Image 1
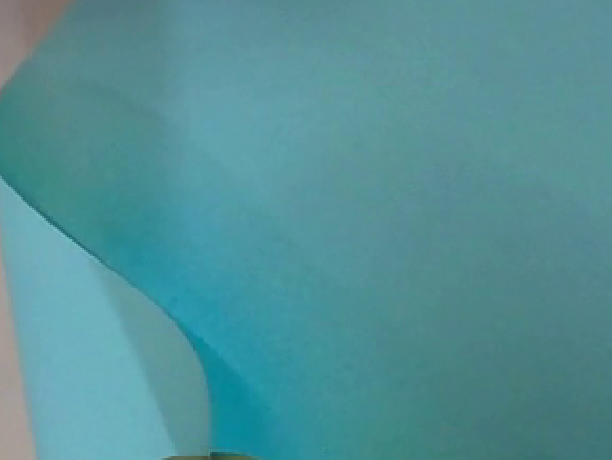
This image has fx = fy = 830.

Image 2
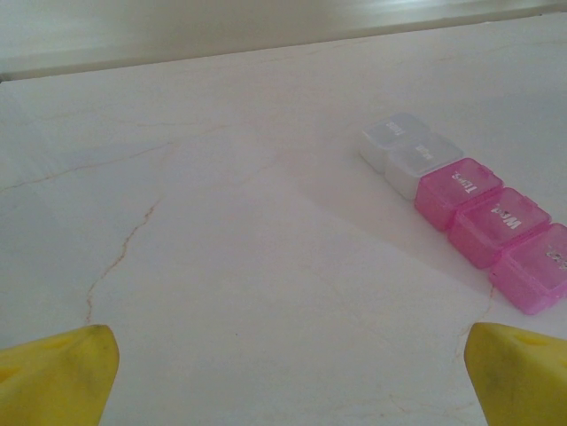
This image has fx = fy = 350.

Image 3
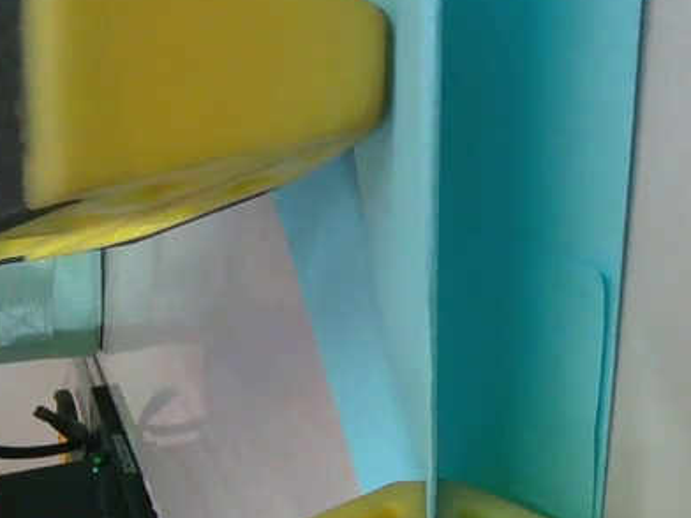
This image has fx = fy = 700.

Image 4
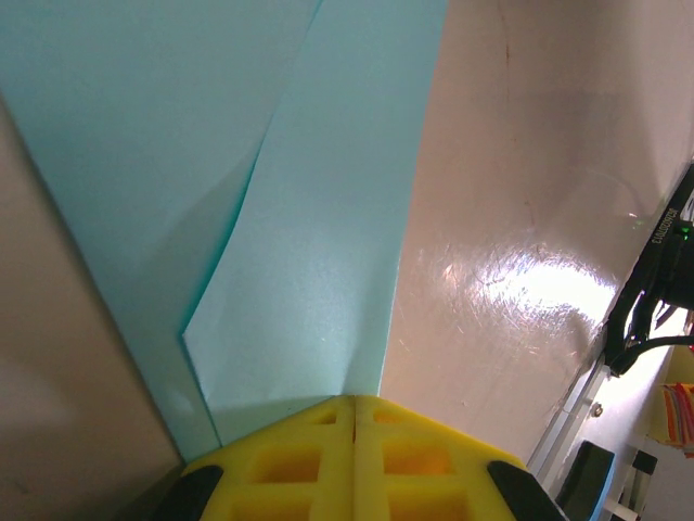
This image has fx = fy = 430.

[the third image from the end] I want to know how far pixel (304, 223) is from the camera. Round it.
21 centimetres.
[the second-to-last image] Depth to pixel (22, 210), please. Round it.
7 centimetres.
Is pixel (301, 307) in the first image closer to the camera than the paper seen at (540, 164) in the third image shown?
No.
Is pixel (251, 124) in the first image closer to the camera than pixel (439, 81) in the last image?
No.
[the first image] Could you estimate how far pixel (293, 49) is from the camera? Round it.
11 centimetres.
